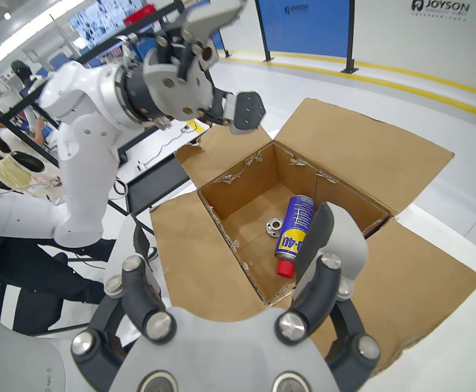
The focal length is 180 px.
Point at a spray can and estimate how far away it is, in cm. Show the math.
Pixel: (301, 207)
Opposite edges: (281, 275), (305, 196)
Apparent size = sqrt((305 - 281)**2 + (275 - 196)**2) = 83 px
Physical size ~ 19.2 cm
Distance from the camera = focal length * physical size / apparent size = 180 * 19.2 / 83 = 41.6 cm
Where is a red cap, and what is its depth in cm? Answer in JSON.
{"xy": [285, 267], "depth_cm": 37.5}
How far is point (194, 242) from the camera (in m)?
0.336
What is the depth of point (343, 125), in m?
0.353
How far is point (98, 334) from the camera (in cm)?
6.2
